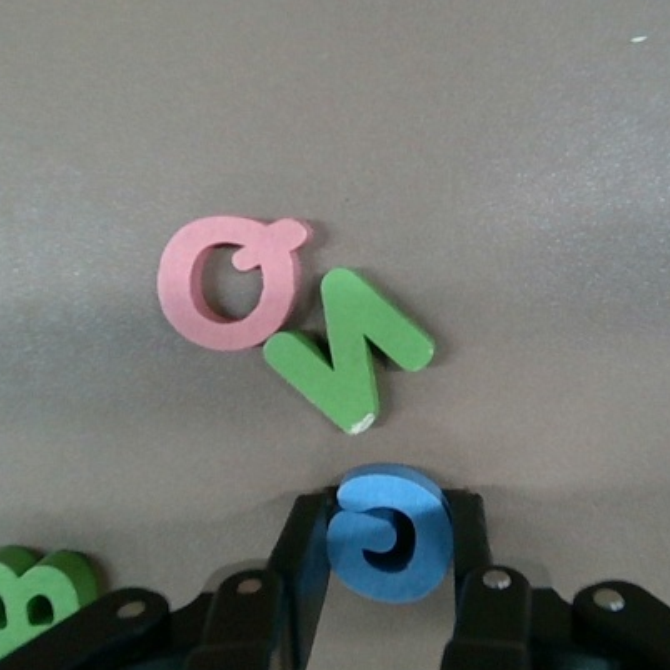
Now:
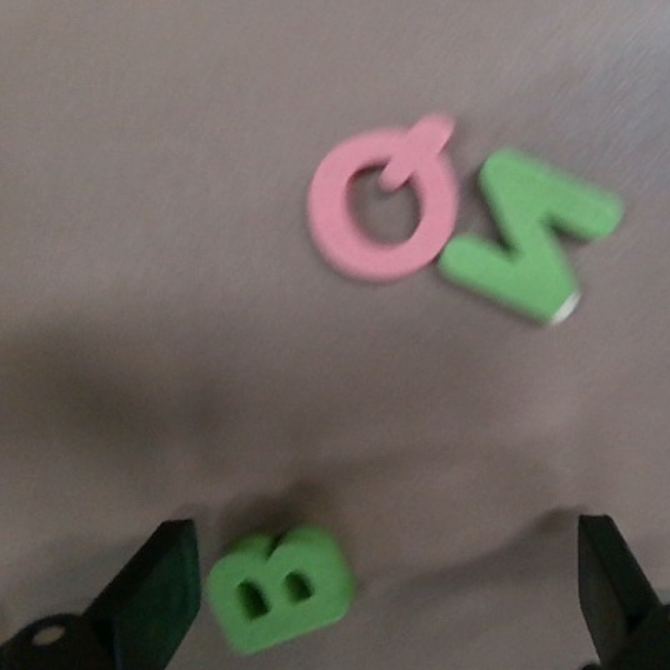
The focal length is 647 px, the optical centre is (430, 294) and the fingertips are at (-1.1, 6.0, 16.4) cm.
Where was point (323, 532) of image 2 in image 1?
[85, 564]
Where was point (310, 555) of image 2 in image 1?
[64, 583]
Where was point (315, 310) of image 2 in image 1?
[143, 356]
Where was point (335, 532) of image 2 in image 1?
[98, 566]
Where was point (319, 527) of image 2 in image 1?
[83, 557]
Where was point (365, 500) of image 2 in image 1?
[137, 543]
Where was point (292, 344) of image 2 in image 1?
[112, 379]
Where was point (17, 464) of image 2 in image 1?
out of view
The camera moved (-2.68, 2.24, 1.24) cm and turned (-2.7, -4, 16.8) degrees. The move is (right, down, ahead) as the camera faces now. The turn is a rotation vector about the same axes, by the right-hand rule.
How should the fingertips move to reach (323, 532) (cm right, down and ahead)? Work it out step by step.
In image 1: (85, 564)
Lens distortion: small
Corrected for the turn = (85, 564) rotated by (2.7, 4, -16.8) degrees = (229, 599)
Shift in x = 229 - 323 = -94 px
Pixels from centre = 229 - 430 = -201 px
Depth = (focal length * move right - pixels from centre * move ahead) / shift = (647 * (-2.68) - (-201) * 1.24) / (-94) = (-1733.96 - (-249.24)) / (-94) = -1484.72 / (-94) = 15.8 cm
Right of the camera = (x - centre x) * depth / focal length = (323 - 430) * 15.8 / 647 = -2.6 cm
Down from the camera = (y - centre y) * depth / focal length = (532 - 294) * 15.8 / 647 = 5.8 cm
Offset = (right, down, depth) - fingertips = (-2.6, 5.8, 15.8) - (-1.1, 6.0, 16.4) = (-1.5, -0.2, -0.6) cm
Is that point where the fingertips would close? yes
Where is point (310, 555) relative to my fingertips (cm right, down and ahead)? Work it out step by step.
In image 1: (64, 583)
Lens distortion: small
Corrected for the turn = (64, 583) rotated by (2.7, 4, -16.8) degrees = (216, 621)
Shift in x = 216 - 310 = -94 px
Pixels from centre = 216 - 430 = -214 px
Depth = (focal length * move right - pixels from centre * move ahead) / shift = (647 * (-2.68) - (-214) * 1.24) / (-94) = (-1733.96 - (-265.36)) / (-94) = -1468.6 / (-94) = 15.6 cm
Right of the camera = (x - centre x) * depth / focal length = (310 - 430) * 15.6 / 647 = -2.9 cm
Down from the camera = (y - centre y) * depth / focal length = (555 - 294) * 15.6 / 647 = 6.3 cm
Offset = (right, down, depth) - fingertips = (-2.9, 6.3, 15.6) - (-1.1, 6.0, 16.4) = (-1.8, 0.3, -0.8) cm
Is that point where the fingertips would close? yes
